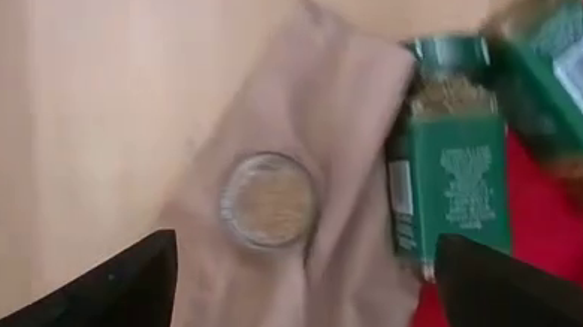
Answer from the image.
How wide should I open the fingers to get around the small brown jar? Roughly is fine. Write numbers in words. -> forty-four millimetres
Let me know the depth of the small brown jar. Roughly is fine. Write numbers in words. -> two hundred twenty-eight millimetres
